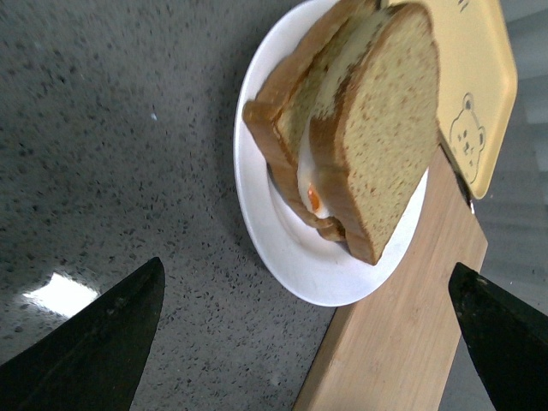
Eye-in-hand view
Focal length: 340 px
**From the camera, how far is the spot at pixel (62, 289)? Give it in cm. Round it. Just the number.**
14

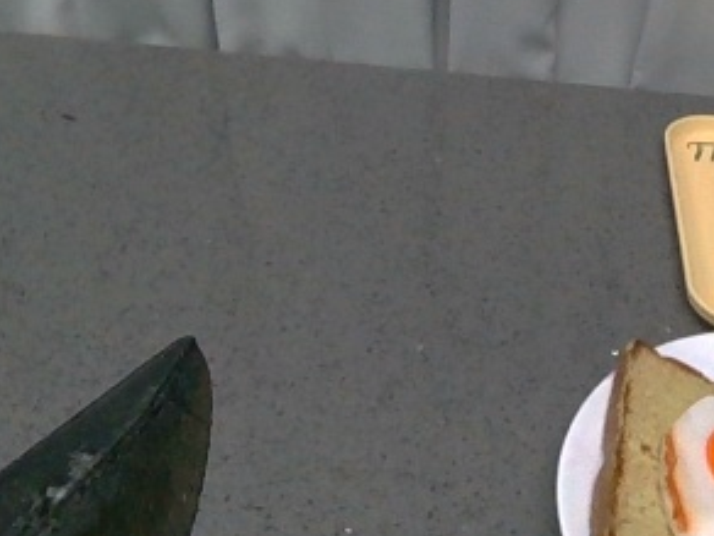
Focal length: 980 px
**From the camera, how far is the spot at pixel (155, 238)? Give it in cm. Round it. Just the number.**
59

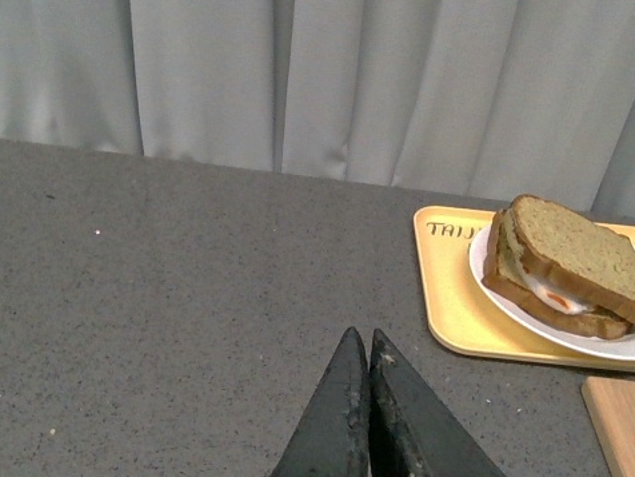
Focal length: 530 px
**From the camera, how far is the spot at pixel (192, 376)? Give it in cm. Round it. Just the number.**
41

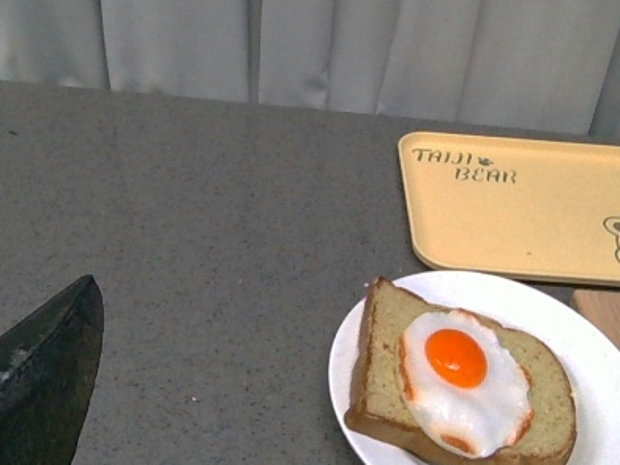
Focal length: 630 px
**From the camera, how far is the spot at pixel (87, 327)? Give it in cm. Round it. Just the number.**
9

